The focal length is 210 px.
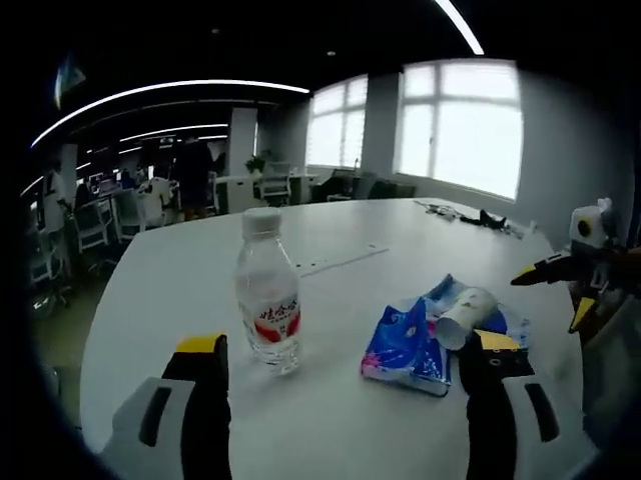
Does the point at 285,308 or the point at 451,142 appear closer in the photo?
the point at 285,308

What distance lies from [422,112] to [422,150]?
0.558 m

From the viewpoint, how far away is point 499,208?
1.830m

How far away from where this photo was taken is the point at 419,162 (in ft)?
8.335

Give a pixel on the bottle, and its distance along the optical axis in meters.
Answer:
(267, 307), 0.156 meters

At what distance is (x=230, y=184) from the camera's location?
2.549m

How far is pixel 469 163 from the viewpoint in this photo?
2.021m

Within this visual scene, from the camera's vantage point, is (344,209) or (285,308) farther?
(344,209)

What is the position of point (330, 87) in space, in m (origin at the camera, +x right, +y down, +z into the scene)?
(-0.256, -3.247, 3.410)

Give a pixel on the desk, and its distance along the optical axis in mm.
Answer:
(339, 248), 553 mm

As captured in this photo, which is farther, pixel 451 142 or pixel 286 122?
pixel 286 122

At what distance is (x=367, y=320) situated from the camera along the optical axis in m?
0.305

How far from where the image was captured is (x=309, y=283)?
391 mm

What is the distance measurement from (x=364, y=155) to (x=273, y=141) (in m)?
3.481

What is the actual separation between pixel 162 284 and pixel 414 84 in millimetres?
3335

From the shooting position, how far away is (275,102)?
435.2 centimetres

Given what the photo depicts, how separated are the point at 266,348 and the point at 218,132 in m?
6.407

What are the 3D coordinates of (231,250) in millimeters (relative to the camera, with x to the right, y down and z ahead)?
(-286, 8, 495)

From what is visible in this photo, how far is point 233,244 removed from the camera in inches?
20.87
